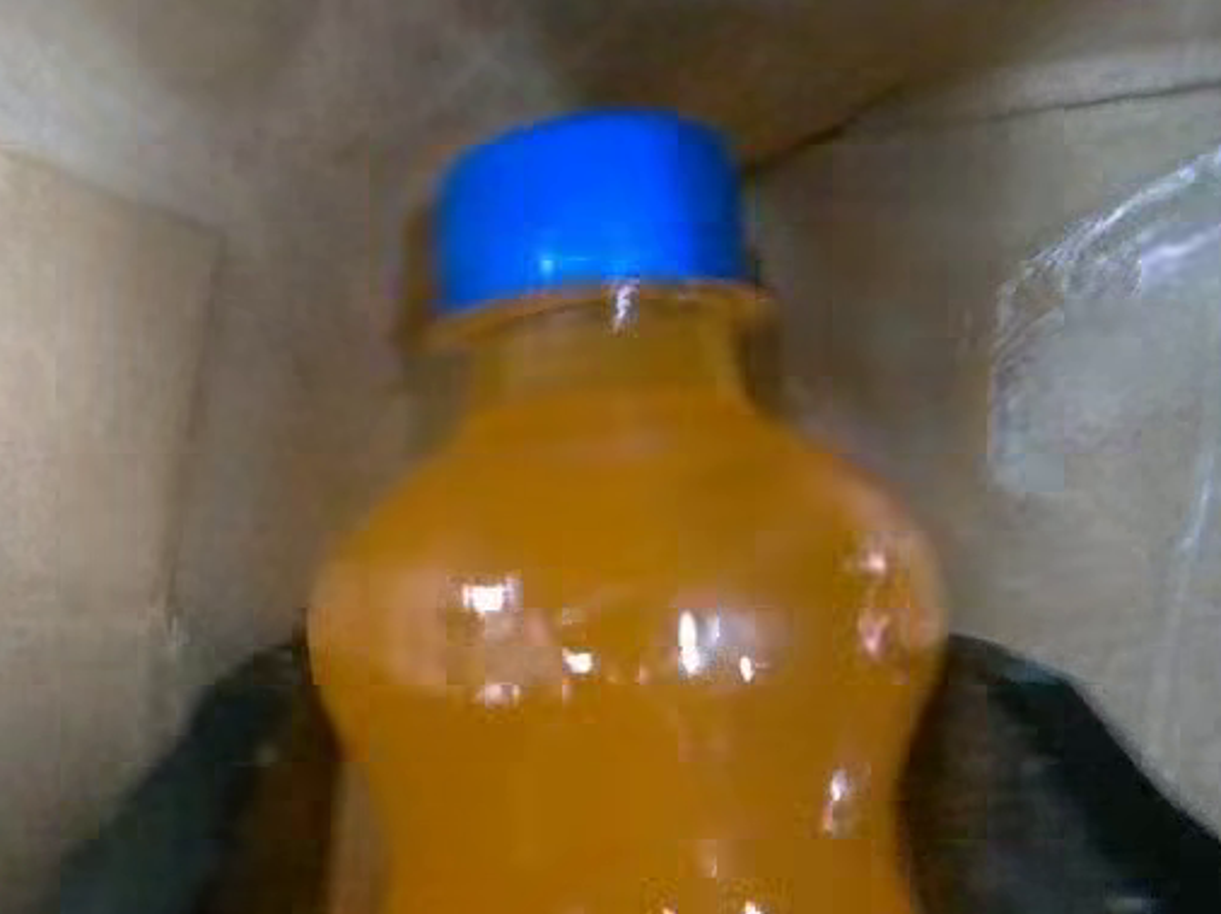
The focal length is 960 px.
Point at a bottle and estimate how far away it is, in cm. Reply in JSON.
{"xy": [623, 652], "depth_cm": 7.5}
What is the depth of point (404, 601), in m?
0.08
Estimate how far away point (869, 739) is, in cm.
8.1
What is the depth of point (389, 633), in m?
0.08
